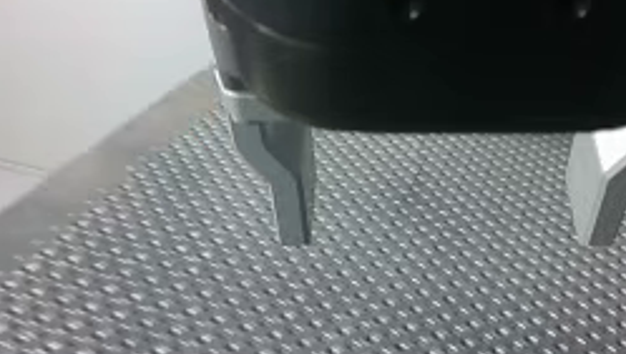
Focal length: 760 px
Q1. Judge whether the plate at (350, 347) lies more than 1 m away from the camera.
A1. no

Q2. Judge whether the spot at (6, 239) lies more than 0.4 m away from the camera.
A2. yes

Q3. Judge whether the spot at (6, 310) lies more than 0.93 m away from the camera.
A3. no

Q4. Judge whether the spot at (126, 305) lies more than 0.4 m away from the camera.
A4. yes

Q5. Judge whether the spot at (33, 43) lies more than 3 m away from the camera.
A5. no

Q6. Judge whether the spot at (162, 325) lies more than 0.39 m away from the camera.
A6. yes

